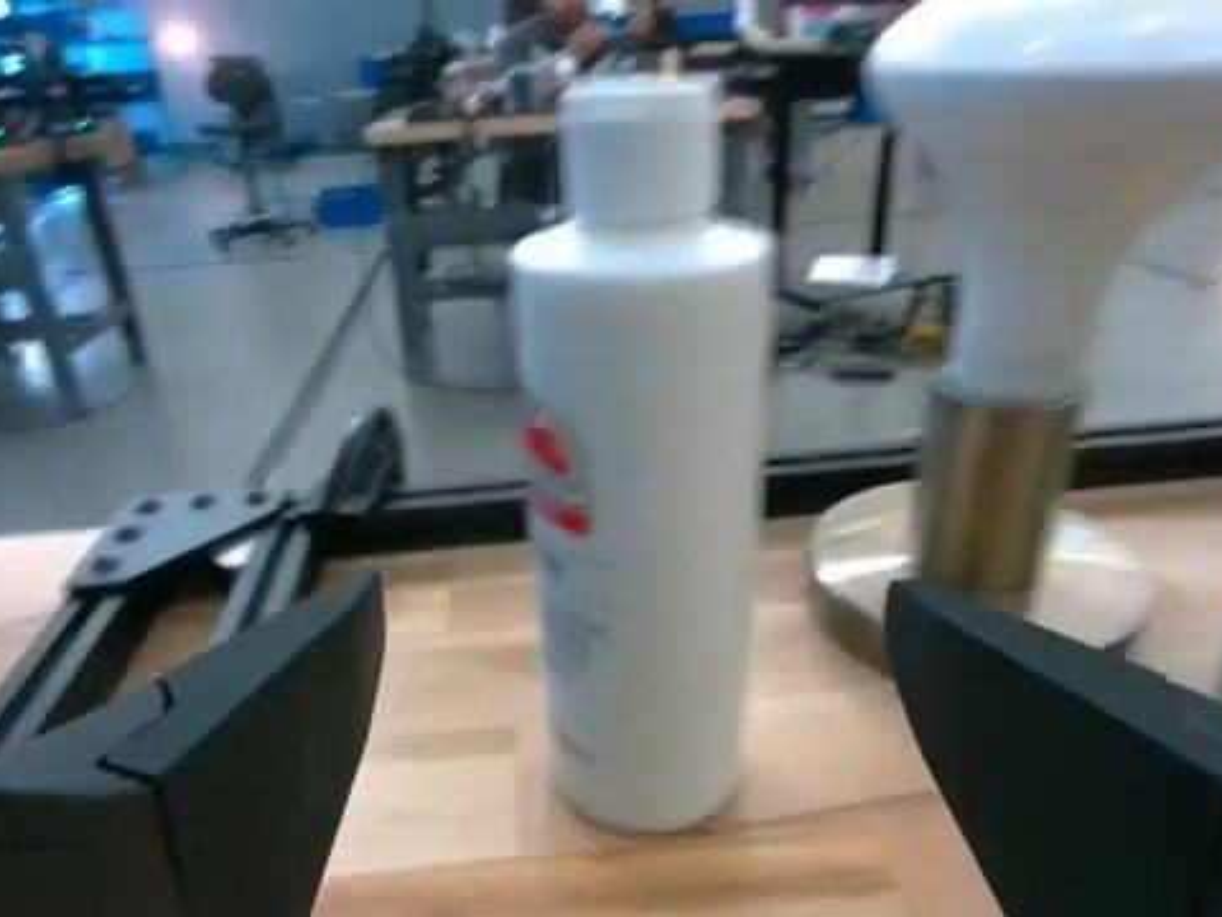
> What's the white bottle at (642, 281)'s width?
About 1.8 in, judging by the image.
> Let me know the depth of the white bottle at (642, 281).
5.4 in or so.
